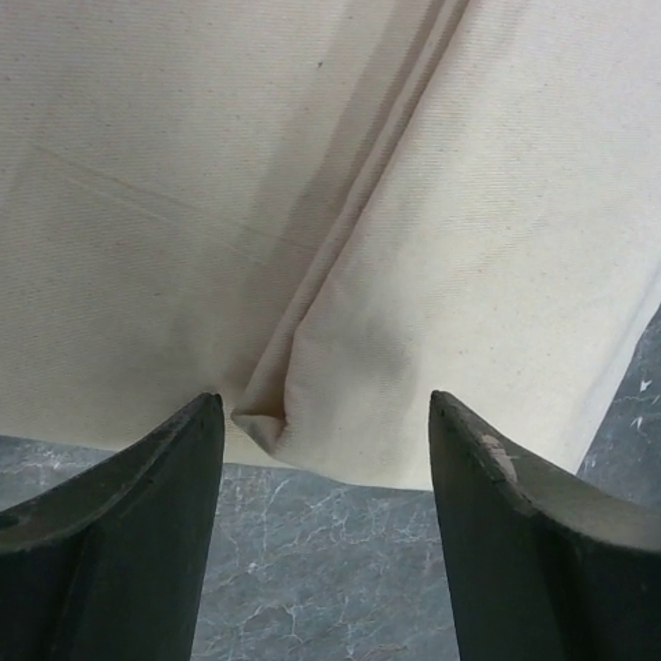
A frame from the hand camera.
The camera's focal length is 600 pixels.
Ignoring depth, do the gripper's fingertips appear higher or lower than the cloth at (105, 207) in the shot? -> lower
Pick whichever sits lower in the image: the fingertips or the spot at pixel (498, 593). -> the spot at pixel (498, 593)
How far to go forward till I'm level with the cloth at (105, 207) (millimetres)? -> 27 millimetres
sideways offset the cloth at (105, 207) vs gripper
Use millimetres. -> 49 millimetres to the left
